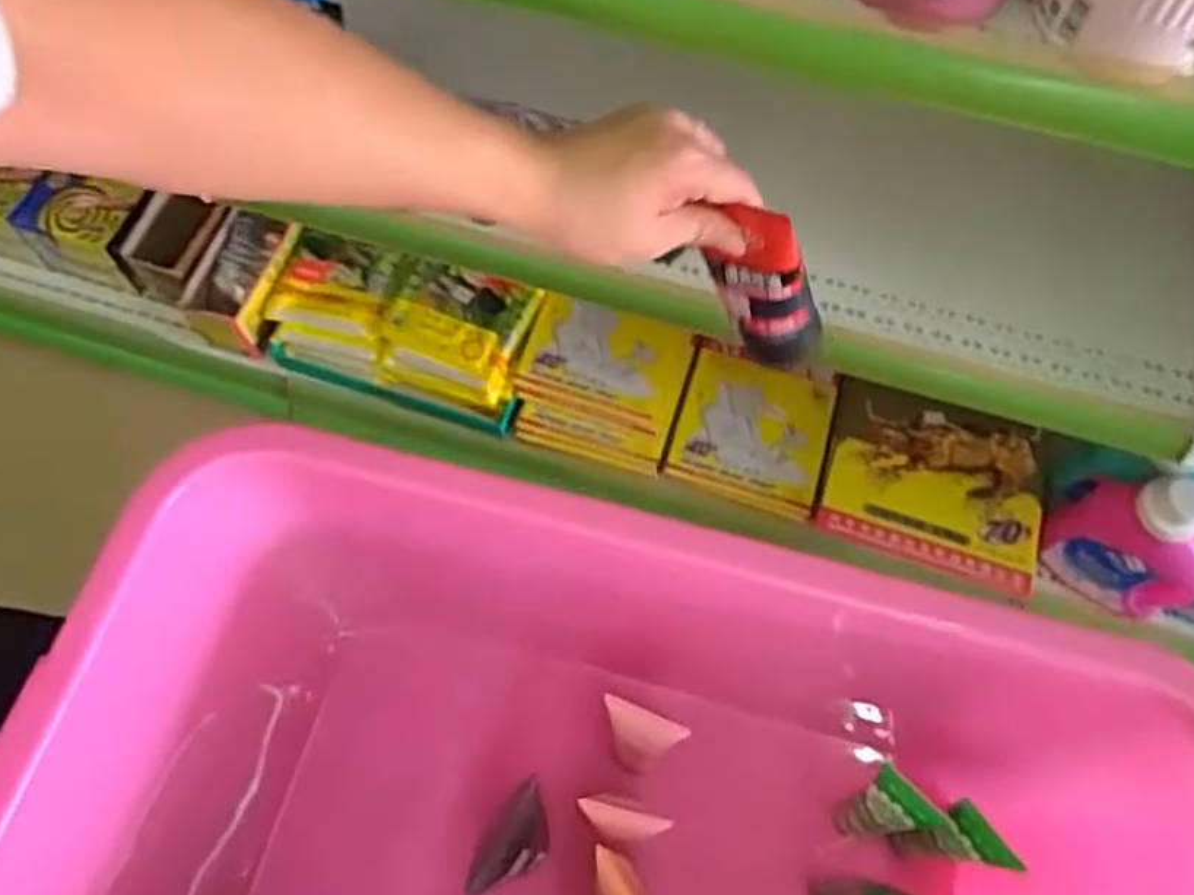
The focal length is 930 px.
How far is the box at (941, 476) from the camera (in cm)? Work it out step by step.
Opposite edges: (826, 461), (1042, 523)
True size ≈ 25.1 cm
Size in the image = √((1042 - 826)² + (523 - 461)²) = 225 px
Distance = focal length · true size / size in the image = 930 · 25.1 / 225 = 103.7 cm
